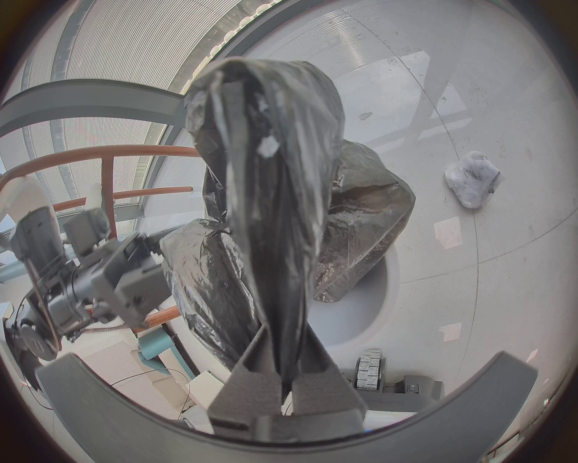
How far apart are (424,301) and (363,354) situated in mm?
214

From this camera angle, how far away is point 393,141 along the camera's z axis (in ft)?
0.898

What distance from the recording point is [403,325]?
31.5cm

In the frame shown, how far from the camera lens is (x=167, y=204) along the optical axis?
0.888m

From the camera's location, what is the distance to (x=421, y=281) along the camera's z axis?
287 millimetres

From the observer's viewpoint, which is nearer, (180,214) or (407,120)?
(407,120)

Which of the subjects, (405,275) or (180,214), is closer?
(405,275)

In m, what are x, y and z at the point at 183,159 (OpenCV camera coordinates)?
(-0.573, -0.395, 0.710)

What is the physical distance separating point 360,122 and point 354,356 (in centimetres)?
64.8

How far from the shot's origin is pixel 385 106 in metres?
0.261

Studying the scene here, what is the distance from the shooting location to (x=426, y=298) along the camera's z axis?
0.281m

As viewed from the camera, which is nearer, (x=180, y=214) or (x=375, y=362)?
(x=375, y=362)

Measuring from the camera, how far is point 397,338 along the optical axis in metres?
0.323

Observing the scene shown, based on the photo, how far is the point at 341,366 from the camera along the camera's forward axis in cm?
40.9

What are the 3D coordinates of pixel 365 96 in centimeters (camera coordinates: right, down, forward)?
(18.3, -32.3, 27.4)

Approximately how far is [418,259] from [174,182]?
117.8cm

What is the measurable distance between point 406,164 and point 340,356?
1.880 ft

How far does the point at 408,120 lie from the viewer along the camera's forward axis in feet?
0.800

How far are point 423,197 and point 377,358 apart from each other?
1.331ft

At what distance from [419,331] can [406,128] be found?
19.58 inches

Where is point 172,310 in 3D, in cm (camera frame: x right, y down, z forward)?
(-26.3, 17.8, 28.1)
